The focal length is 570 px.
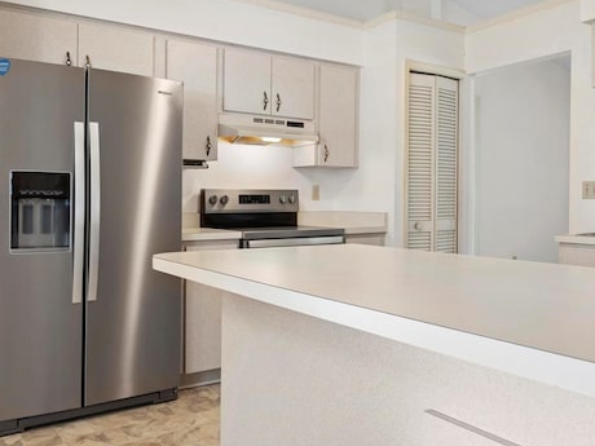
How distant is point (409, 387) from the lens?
1224 mm

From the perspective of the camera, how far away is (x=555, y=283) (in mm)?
1165

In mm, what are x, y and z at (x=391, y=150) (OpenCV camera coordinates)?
(671, -519, 4086)

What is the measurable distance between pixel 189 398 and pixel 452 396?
2.36m

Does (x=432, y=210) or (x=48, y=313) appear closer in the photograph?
(x=48, y=313)

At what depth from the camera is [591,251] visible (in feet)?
9.60

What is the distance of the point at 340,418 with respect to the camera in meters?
1.42

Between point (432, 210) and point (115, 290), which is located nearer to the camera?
point (115, 290)

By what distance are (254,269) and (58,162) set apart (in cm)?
176

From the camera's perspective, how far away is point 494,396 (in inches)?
40.2

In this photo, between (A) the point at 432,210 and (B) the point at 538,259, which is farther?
(B) the point at 538,259

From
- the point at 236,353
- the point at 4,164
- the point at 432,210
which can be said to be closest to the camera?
the point at 236,353

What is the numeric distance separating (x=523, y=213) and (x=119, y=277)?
16.2 ft

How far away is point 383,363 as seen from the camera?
130cm

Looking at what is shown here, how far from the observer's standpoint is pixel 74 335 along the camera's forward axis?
2.81 meters

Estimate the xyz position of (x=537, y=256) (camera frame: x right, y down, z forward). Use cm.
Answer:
(274, 38, 651)

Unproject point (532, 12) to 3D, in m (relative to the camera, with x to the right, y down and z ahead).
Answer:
(1.63, -1.46, 3.90)

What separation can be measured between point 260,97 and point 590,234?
2194mm

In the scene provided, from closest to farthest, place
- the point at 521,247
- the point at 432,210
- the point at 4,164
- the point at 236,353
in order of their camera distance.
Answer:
the point at 236,353
the point at 4,164
the point at 432,210
the point at 521,247

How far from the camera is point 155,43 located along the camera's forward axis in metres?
3.43

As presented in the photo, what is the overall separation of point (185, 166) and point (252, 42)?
3.08 feet

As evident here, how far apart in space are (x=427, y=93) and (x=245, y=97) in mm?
1386

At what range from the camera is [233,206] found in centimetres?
392
